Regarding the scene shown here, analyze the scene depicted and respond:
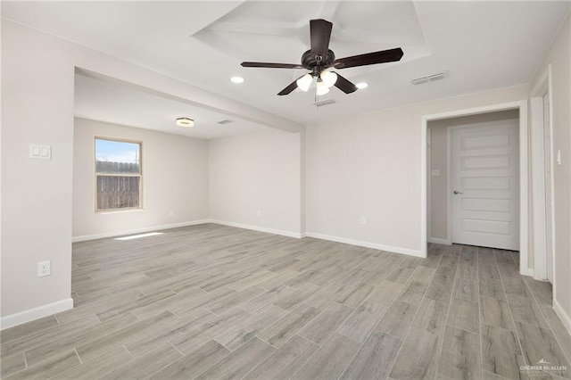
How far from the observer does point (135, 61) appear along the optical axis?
2.56 meters

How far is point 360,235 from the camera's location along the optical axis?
4484 millimetres

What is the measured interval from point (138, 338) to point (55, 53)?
253 centimetres

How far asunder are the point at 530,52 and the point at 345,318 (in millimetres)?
3125

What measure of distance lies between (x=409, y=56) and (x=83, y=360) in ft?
12.4

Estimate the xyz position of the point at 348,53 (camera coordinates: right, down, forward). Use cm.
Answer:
(70, -152, 262)

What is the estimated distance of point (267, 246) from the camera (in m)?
4.46

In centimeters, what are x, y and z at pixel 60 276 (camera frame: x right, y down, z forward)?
(-203, 78, 214)

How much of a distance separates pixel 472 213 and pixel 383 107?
2627 millimetres

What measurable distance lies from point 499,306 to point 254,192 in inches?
193

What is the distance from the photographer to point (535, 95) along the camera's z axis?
112 inches

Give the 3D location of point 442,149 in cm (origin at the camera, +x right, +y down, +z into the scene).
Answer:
(305, -79, 462)

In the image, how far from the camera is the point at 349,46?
250cm

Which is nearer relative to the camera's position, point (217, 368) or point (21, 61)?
point (217, 368)

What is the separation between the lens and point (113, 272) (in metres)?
3.12

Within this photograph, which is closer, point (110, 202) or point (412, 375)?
point (412, 375)

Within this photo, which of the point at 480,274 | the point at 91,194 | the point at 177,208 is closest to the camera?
the point at 480,274

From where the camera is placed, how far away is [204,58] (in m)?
2.51

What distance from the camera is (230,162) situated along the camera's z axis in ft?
22.1

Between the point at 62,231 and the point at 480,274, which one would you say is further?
the point at 480,274

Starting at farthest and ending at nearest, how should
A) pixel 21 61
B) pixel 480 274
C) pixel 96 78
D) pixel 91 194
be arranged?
pixel 91 194, pixel 480 274, pixel 96 78, pixel 21 61

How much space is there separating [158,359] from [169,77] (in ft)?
9.48

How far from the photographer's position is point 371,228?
4.35 m
